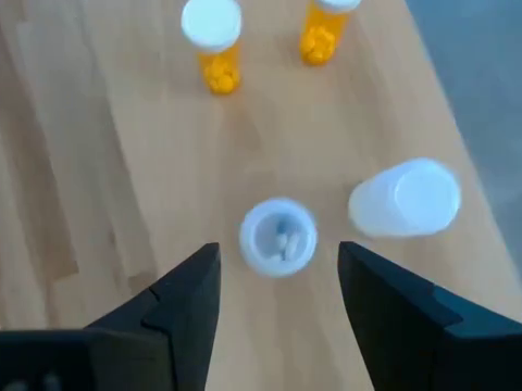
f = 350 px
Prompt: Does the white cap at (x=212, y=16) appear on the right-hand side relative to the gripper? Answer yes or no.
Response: No

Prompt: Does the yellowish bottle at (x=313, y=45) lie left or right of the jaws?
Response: right

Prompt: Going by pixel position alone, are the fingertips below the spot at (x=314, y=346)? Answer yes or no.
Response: No

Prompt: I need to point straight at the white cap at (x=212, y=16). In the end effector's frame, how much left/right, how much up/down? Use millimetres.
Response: left 28, then up 75

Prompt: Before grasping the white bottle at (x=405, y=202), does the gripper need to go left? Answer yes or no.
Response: No

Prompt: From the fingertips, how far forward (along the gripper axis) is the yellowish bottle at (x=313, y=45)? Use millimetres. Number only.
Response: 129

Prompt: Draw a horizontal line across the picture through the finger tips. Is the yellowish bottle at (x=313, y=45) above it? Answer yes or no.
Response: Yes

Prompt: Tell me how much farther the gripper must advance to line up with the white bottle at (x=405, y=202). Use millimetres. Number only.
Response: 38

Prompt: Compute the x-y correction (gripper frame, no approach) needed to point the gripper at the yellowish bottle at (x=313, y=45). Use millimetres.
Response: right 26, then up 66

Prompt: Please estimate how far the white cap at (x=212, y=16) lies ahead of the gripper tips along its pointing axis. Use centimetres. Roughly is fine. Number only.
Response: 8

